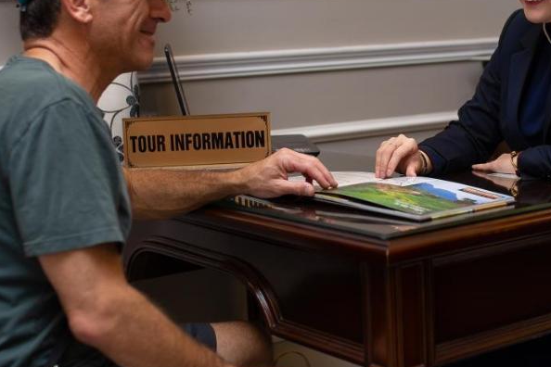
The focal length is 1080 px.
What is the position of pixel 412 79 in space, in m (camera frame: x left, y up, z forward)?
(-0.42, 0.32, 3.31)

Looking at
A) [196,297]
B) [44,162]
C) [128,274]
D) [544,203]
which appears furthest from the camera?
[196,297]

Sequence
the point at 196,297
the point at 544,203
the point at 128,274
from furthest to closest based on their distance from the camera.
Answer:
the point at 196,297
the point at 128,274
the point at 544,203

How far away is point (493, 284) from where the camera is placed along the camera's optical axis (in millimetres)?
1724

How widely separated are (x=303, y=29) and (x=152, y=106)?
517mm

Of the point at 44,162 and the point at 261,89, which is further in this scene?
the point at 261,89

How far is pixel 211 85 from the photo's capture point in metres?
2.92

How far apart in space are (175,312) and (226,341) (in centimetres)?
95

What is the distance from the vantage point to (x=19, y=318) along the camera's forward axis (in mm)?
1547

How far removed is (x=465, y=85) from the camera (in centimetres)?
343

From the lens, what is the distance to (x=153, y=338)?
1524 mm

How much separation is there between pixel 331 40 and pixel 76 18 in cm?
152

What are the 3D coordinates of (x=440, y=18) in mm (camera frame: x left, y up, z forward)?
(-513, 517, 3341)

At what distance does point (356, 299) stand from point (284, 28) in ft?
4.82

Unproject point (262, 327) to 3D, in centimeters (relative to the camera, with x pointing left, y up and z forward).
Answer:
(2, -28, 210)

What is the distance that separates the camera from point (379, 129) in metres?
3.23

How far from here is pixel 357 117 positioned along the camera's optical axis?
3.21 meters

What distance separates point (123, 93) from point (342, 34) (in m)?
0.86

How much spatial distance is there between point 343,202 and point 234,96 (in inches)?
47.4

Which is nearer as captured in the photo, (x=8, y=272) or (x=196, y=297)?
(x=8, y=272)

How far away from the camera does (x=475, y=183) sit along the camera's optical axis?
206 centimetres

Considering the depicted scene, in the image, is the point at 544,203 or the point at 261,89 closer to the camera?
the point at 544,203

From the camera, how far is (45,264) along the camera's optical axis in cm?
148
